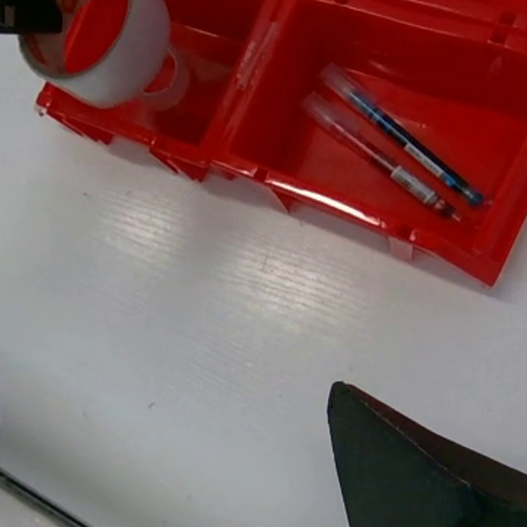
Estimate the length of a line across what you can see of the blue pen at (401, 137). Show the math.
Real span ~ 14.0 cm
Opposite edges: (325, 69), (478, 205)
Span in pixels = sqrt((478 - 325)**2 + (205 - 69)**2) = 205 px
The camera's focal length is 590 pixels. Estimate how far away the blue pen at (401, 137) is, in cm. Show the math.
Distance = focal length * real span / span in pixels = 590 * 14.0 / 205 = 40.3 cm
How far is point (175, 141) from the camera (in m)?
0.369
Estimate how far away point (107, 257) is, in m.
0.467
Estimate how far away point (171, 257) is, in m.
0.447
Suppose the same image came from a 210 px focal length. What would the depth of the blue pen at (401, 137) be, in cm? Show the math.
Distance = focal length * real span / span in pixels = 210 * 14.0 / 205 = 14.3 cm
